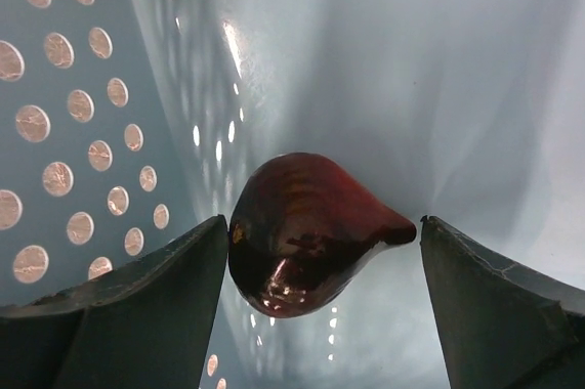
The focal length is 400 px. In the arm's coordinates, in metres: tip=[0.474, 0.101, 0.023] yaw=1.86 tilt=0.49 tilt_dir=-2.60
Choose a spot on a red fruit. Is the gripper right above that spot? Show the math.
Red fruit: pixel (308, 226)
Where the gripper would land: (322, 221)
Error right in the picture ≈ 0.000 m
Error up in the picture ≈ 0.014 m
Picture right, in the arm's axes = (cos(yaw), sin(yaw)) = (cos(1.86), sin(1.86)) = (-0.285, 0.958)
Picture up, in the arm's axes = (-sin(yaw), cos(yaw)) = (-0.958, -0.285)
Move = error right · picture right + error up · picture up = 0.000 · (-0.285, 0.958) + 0.014 · (-0.958, -0.285) = (-0.013, -0.004) m
Goal = tip + move = (0.474, 0.101) + (-0.013, -0.004) = (0.461, 0.097) m
Length of the move = √((-0.013)² + (-0.004)²) = 0.014 m
Lined up (within 0.02 m)? 0.014 < 0.02, so yes
